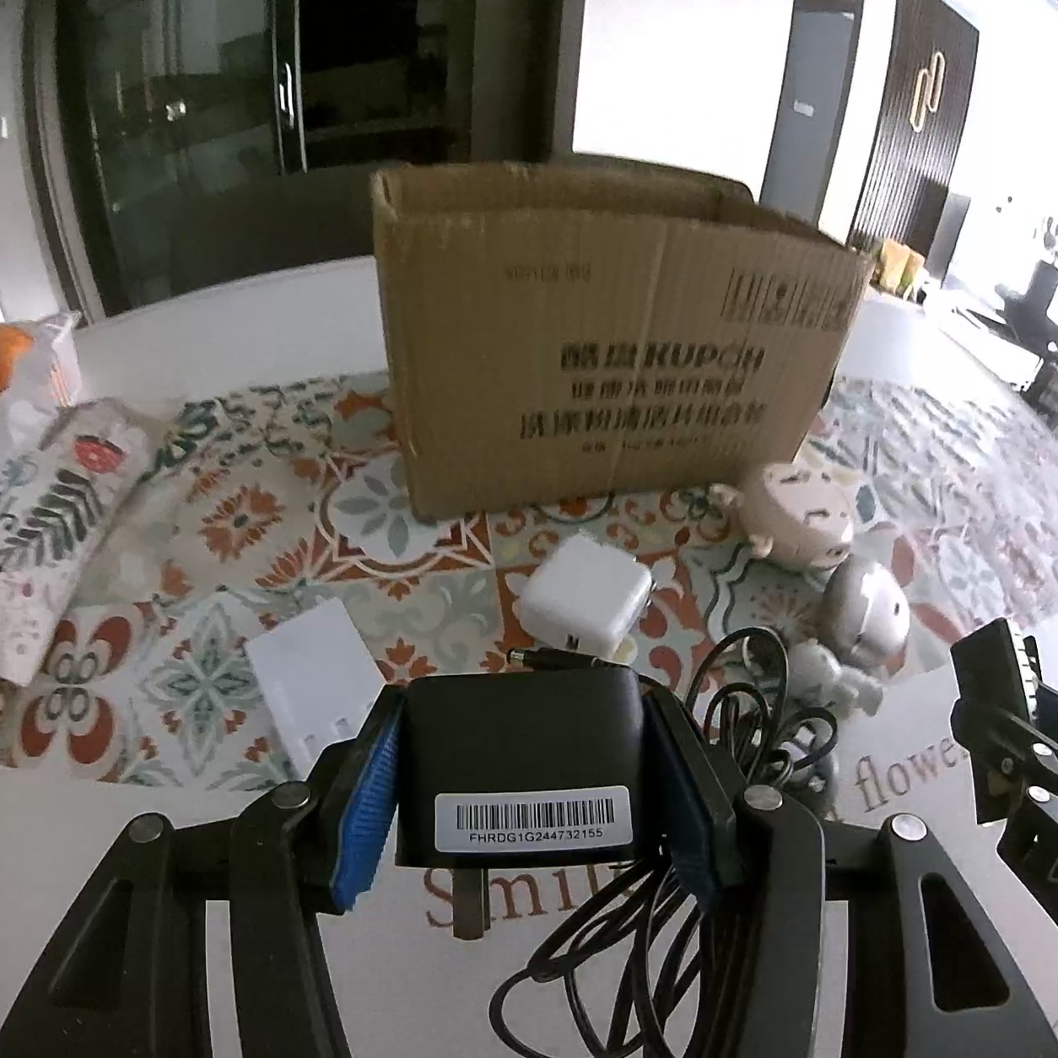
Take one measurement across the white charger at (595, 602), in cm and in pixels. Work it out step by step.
Actual size ≈ 4.5 cm
Edges: (534, 572), (635, 622)
Size in the image = √((635 − 534)² + (622 − 572)²) = 113 px
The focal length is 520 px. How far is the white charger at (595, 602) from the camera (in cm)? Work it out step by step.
Depth = focal length × actual size ÷ size in the image = 520 × 4.5 ÷ 113 = 20.7 cm
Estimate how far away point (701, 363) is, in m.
0.22
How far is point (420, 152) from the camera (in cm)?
119.0
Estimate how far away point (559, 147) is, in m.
1.03
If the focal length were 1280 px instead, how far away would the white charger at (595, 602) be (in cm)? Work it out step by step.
Depth = focal length × actual size ÷ size in the image = 1280 × 4.5 ÷ 113 = 51.0 cm
